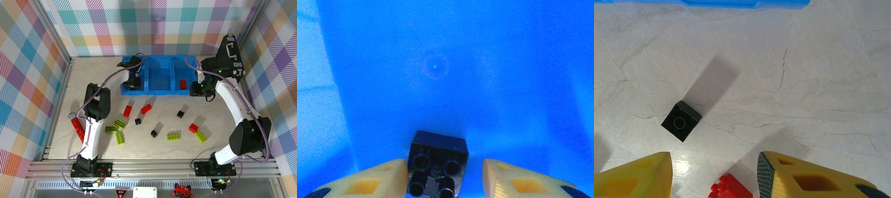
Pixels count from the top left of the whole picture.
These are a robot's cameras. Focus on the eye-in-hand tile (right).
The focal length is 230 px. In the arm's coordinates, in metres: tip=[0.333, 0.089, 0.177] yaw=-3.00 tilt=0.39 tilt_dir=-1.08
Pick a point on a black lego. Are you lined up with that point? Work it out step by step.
Black lego: pixel (681, 121)
Spot straight below the gripper: (734, 96)
Error right in the image ≈ -0.058 m
Error up in the image ≈ -0.025 m
Image right, in the arm's axes = (cos(yaw), sin(yaw)) = (cos(-3.00), sin(-3.00)) = (-0.990, -0.141)
Image up, in the arm's axes = (-sin(yaw), cos(yaw)) = (0.141, -0.990)
Move = error right · image right + error up · image up = -0.058 · (-0.990, -0.141) + (-0.025) · (0.141, -0.990) = (0.054, 0.033) m
New position = tip + move = (0.333, 0.089) + (0.054, 0.033) = (0.387, 0.122) m
Distance to move = √(0.054² + 0.033²) = 0.063 m
Lined up (within 0.02 m)? 0.063 ≥ 0.02, so no
